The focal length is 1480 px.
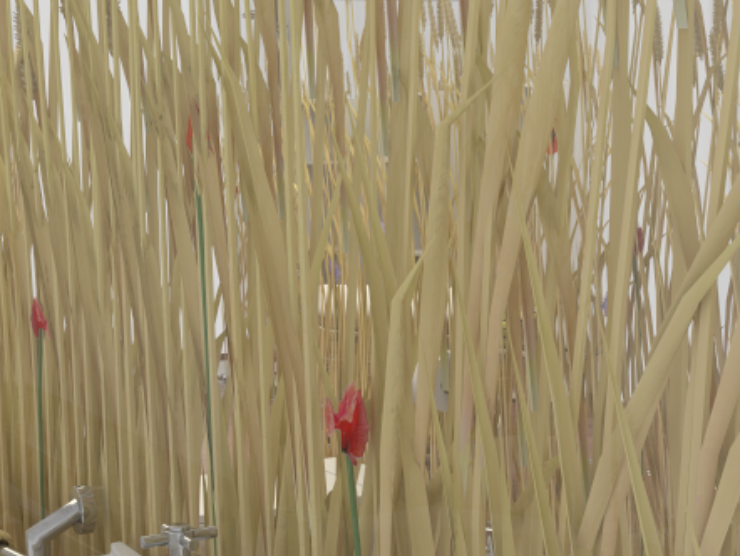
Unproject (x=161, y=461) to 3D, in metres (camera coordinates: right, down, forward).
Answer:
(-0.18, 0.16, 1.28)

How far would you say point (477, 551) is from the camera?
0.83 meters

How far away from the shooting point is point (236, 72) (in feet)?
3.56

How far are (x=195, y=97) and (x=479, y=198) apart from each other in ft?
1.38

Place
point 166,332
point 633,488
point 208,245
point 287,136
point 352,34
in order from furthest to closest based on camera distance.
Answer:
1. point 166,332
2. point 208,245
3. point 287,136
4. point 352,34
5. point 633,488

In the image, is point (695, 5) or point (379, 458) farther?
point (379, 458)

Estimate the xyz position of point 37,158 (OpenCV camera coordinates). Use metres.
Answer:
(-0.36, -0.13, 1.58)

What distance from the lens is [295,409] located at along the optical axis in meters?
1.03

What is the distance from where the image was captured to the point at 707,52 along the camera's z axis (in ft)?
2.08

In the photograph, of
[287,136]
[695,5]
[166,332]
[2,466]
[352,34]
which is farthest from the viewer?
[2,466]

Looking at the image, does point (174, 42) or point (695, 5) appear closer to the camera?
point (695, 5)

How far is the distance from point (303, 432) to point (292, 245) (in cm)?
13

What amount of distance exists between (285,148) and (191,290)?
22 cm

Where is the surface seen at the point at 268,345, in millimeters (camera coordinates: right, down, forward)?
(-73, 48, 1064)

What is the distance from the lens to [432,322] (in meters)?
0.86

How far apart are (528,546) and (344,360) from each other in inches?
8.6

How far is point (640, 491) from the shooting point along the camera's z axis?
2.29 feet

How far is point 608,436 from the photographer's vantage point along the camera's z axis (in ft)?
2.35

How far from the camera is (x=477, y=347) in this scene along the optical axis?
82 cm

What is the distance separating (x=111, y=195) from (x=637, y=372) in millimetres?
768

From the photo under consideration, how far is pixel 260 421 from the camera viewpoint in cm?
109

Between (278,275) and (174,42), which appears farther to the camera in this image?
(174,42)

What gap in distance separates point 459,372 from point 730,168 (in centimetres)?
25
